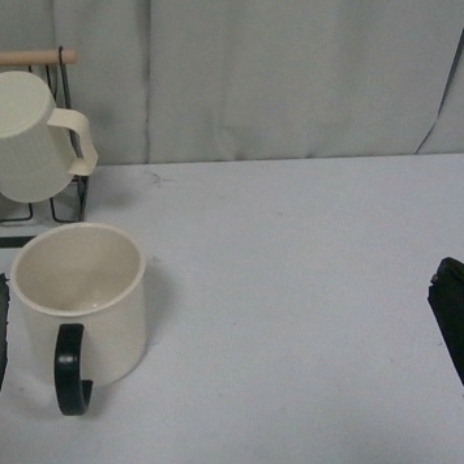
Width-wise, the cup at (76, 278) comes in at 3.1 in.
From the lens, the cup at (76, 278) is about 16.9 in away.
